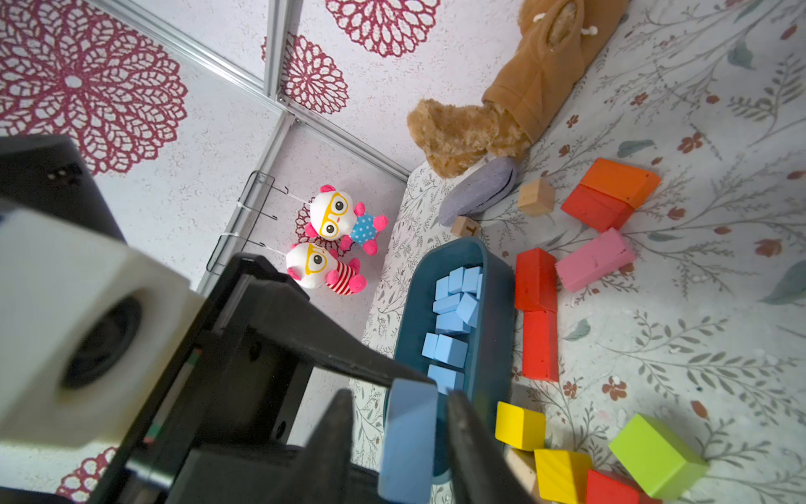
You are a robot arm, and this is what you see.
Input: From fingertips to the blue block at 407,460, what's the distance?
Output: 0.014 metres.
